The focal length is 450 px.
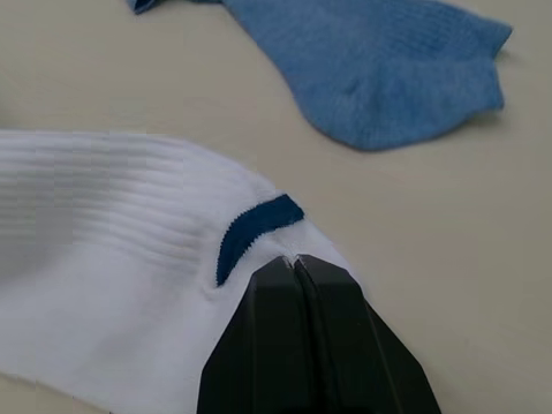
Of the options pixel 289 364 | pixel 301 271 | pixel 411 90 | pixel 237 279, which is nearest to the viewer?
pixel 289 364

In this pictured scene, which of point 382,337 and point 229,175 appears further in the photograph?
point 229,175

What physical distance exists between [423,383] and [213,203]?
0.257 feet

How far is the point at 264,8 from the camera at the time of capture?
25.2 centimetres

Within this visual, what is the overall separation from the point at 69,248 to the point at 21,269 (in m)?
0.019

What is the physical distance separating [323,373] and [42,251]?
114mm

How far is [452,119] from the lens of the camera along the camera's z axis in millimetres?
200

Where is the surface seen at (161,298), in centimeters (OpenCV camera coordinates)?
(-3.4, 2.7, 13.1)

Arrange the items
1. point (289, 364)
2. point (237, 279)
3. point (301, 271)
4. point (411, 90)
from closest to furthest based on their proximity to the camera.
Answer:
point (289, 364) → point (301, 271) → point (237, 279) → point (411, 90)

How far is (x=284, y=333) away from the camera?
0.212ft

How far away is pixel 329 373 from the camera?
61mm

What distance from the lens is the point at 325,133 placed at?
198mm

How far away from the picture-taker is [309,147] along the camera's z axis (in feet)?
0.646

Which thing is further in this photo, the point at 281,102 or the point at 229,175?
the point at 281,102

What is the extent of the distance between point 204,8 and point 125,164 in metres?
0.162

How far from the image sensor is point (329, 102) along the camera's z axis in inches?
8.13

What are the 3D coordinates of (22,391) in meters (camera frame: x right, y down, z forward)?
(-0.083, 0.061, 0.141)

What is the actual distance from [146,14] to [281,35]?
0.082 metres

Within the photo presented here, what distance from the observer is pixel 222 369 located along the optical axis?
0.062 meters

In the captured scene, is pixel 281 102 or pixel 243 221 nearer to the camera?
pixel 243 221

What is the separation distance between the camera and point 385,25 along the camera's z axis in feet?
0.782

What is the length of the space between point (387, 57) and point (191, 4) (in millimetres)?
118

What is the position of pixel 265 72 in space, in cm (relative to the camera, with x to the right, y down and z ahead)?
(-0.6, -6.7, 22.6)
